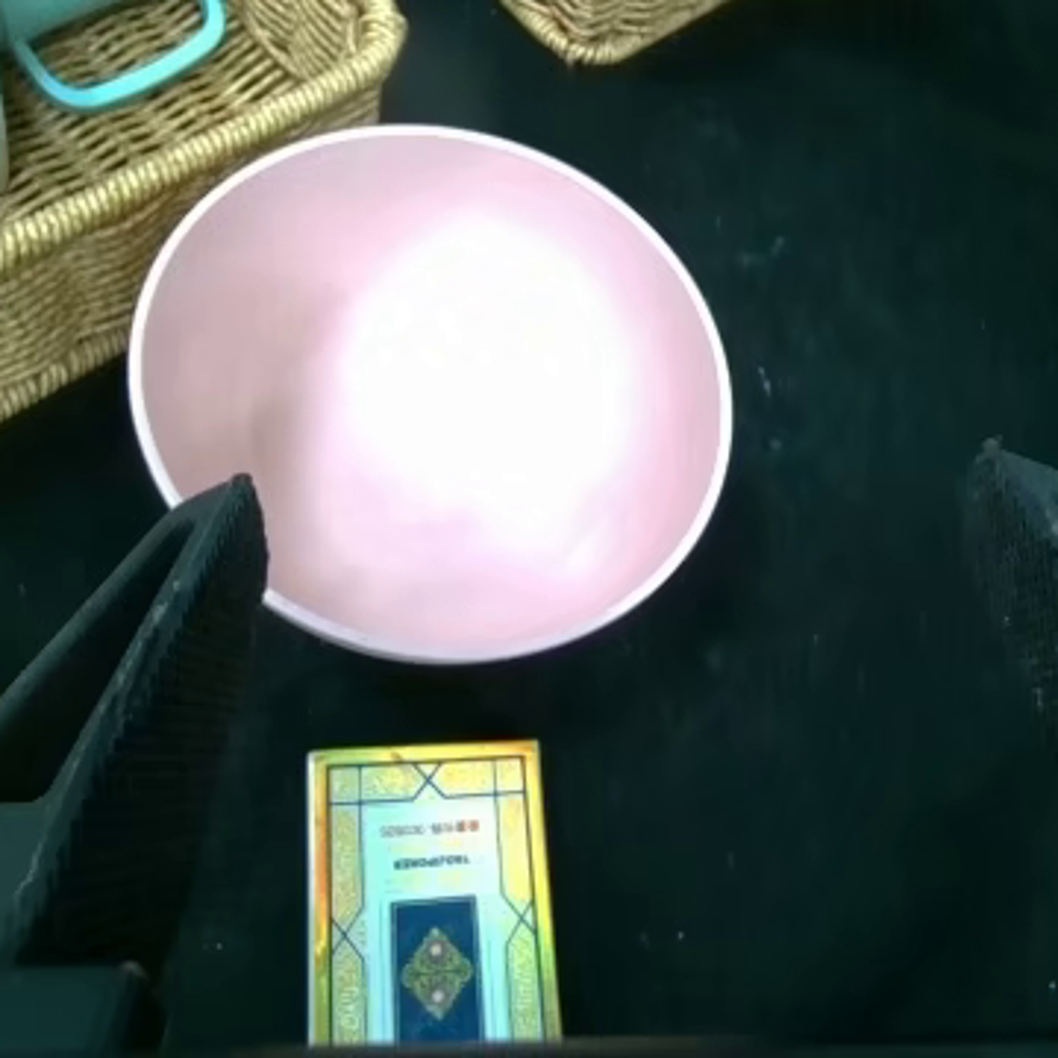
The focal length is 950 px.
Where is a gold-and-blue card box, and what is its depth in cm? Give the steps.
Position in the image: (427, 862)
Endpoints: (310, 899), (548, 890)
Size in the image = sqrt((548 - 310)**2 + (899 - 890)**2) = 238 px
Physical size ~ 5.9 cm
Distance = focal length * physical size / size in the image = 950 * 5.9 / 238 = 23.6 cm
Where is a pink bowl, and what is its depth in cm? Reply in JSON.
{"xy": [427, 351], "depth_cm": 29.8}
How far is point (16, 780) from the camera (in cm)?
7.6
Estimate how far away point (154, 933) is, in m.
0.085
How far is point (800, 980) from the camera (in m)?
0.263
